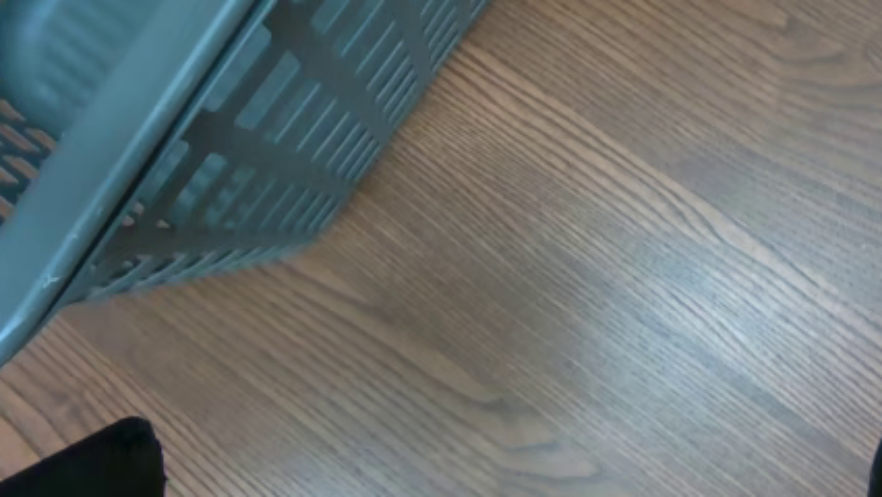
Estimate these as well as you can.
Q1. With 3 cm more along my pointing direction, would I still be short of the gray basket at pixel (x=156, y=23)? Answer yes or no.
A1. Yes.

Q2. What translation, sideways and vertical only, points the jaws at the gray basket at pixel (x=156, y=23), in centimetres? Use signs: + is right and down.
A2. (-7, -5)

